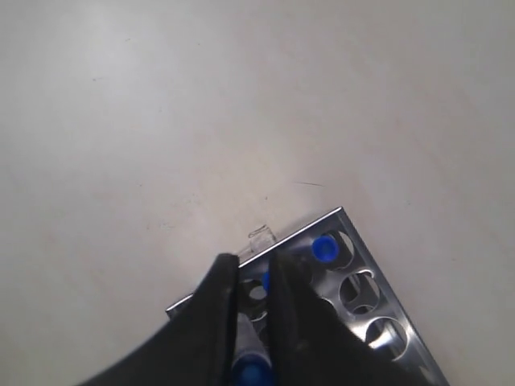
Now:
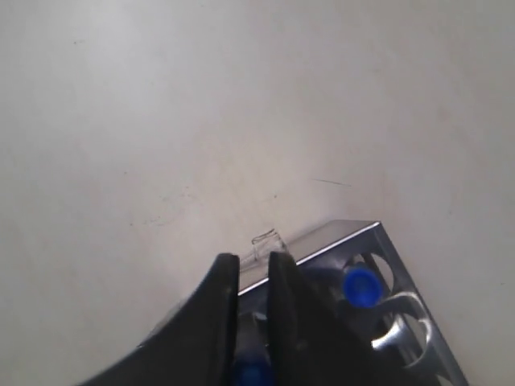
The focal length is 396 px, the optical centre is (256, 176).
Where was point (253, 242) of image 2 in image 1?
[250, 236]
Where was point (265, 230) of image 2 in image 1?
[258, 226]
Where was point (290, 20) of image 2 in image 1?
[270, 53]
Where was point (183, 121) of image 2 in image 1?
[186, 140]
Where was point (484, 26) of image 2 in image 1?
[428, 50]
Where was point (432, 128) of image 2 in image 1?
[390, 135]
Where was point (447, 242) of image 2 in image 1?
[408, 227]
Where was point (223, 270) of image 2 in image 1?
on the gripper
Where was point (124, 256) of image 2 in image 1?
[143, 254]
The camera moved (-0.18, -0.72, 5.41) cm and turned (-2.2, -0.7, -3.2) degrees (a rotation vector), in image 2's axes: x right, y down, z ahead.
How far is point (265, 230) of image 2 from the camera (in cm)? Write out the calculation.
Match in image 1: (258, 226)
Lens distortion: small
Without the rotation = (258, 226) rotated by (2.2, 0.7, 3.2) degrees = (260, 211)
Shift in y = 211 - 230 = -19 px
Pixels from centre = 211 - 176 = 35 px
Depth = (focal length * move down - pixels from centre * move ahead) / shift = (396 * (-0.72) - 35 * 5.41) / (-19) = (-285.12 - 189.35) / (-19) = -474.47 / (-19) = 25.0 cm
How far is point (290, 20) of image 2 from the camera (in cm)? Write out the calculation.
Match in image 1: (270, 53)
Lens distortion: small
Without the rotation = (270, 53) rotated by (2.2, 0.7, 3.2) degrees = (282, 37)
Shift in y = 37 - 20 = 17 px
Pixels from centre = 37 - 176 = -139 px
Depth = (focal length * move down - pixels from centre * move ahead) / shift = (396 * (-0.72) - (-139) * 5.41) / 17 = (-285.12 - (-751.99)) / 17 = 466.87 / 17 = 27.5 cm
